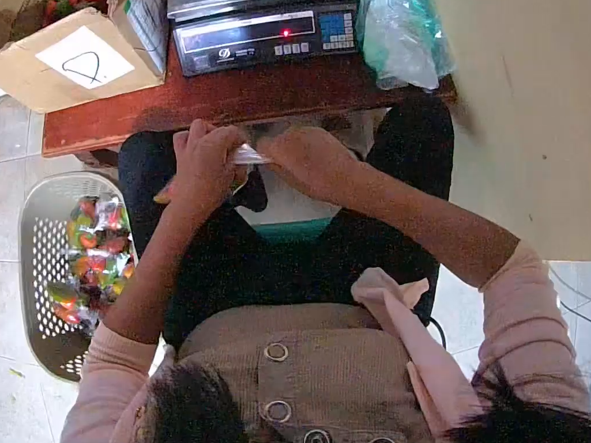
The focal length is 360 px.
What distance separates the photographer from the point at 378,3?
550 millimetres

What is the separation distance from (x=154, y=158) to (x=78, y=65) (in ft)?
0.68

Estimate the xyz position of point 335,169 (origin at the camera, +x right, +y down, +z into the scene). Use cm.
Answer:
(4.3, -5.4, 37.0)

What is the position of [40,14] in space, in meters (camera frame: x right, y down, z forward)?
(-0.595, -0.483, 0.569)

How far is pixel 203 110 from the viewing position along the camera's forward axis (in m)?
0.62

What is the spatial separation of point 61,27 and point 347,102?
49.7cm

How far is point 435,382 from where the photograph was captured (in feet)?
0.72

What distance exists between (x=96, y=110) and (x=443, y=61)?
0.72 metres

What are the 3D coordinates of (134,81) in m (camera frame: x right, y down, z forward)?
(-0.292, -0.254, 0.565)

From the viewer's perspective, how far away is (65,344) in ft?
2.30

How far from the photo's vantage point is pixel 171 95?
0.61m

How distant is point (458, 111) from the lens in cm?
60.6

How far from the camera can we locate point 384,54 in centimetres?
58.0

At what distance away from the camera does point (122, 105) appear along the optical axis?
620 mm

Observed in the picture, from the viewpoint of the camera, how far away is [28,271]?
2.056 ft
